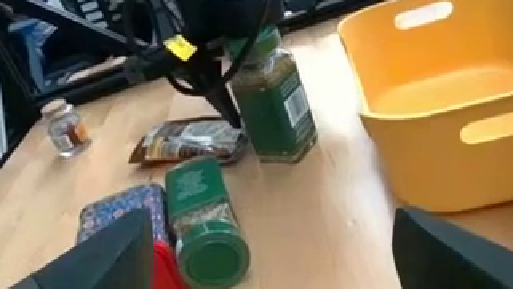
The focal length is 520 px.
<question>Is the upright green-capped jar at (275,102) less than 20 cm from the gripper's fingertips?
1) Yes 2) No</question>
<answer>2)</answer>
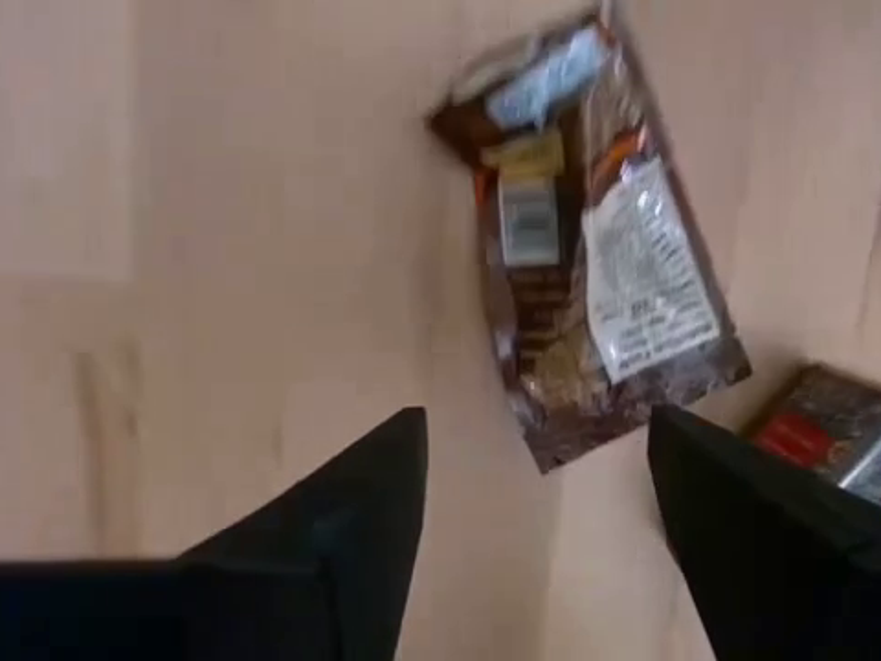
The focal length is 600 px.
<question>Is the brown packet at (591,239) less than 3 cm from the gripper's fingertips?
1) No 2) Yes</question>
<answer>1)</answer>
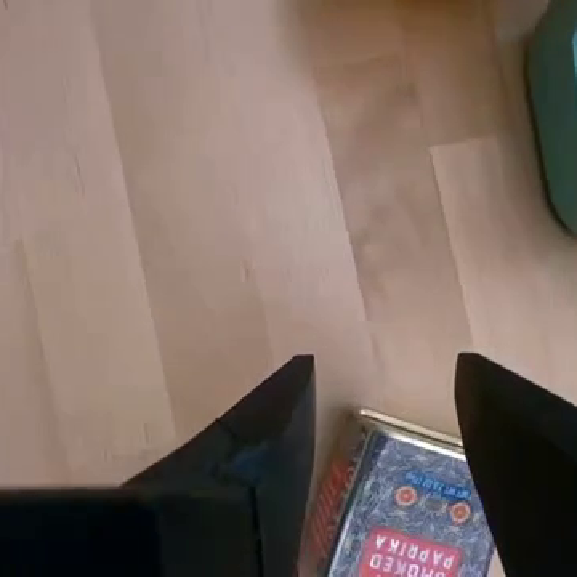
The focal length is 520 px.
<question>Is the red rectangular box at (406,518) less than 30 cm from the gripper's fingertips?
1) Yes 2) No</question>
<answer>1)</answer>
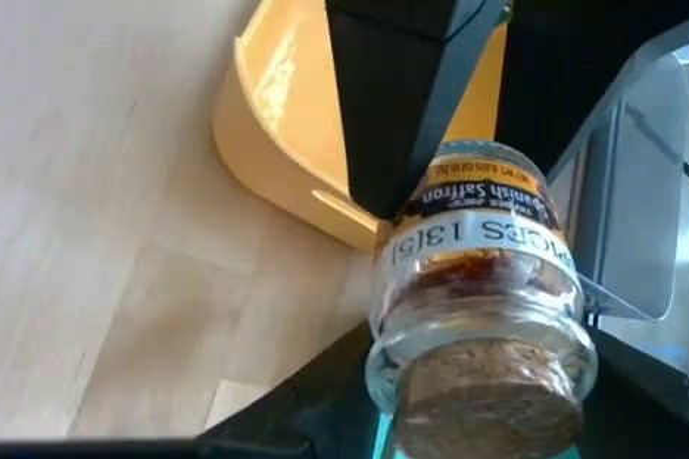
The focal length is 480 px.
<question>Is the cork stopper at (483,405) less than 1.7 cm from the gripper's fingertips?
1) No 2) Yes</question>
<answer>1)</answer>
